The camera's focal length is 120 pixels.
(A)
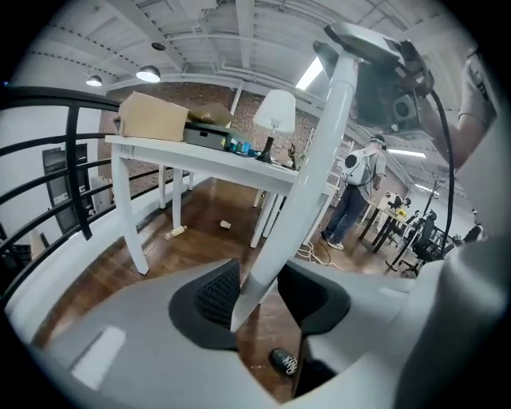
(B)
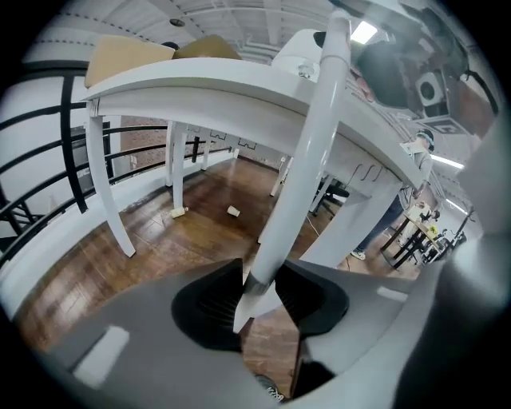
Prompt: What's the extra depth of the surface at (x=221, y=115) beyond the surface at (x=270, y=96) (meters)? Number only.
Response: 0.03

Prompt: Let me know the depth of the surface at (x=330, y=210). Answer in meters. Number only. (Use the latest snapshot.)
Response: 2.07

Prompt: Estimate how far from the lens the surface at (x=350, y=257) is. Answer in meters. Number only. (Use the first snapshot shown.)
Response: 1.32

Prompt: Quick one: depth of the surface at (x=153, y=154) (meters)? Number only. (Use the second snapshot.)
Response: 3.33

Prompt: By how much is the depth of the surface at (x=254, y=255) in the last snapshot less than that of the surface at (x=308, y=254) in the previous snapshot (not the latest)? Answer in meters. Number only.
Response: 0.39

